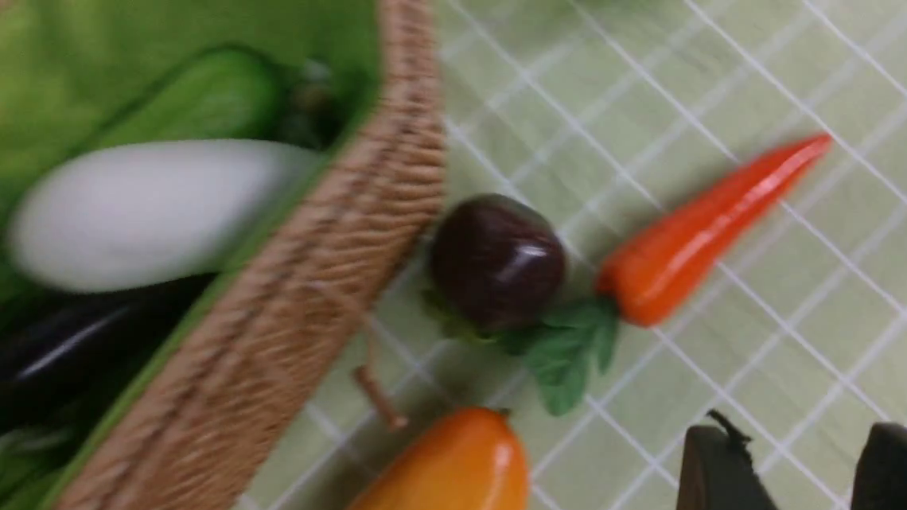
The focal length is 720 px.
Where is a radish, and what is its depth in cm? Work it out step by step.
Pixel: (142, 211)
Edge pixels: (157, 141), (179, 277)
Size in the image = sqrt((179 - 157)^2 + (277 - 141)^2) = 138 px
Physical size: about 5.2 cm
Depth = focal length * physical size / size in the image = 720 * 5.2 / 138 = 27.1 cm
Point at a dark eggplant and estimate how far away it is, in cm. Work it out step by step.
Pixel: (71, 349)
Edge pixels: (71, 299), (116, 366)
Size in the image = sqrt((116 - 71)^2 + (366 - 299)^2) = 81 px
Physical size: about 3.3 cm
Depth = focal length * physical size / size in the image = 720 * 3.3 / 81 = 29.3 cm
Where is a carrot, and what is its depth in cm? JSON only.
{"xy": [699, 231], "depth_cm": 34.5}
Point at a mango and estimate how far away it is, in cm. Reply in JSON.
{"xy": [437, 501], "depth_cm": 28.7}
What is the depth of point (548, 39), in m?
0.40
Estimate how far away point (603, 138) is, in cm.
39.1
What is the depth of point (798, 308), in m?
0.37
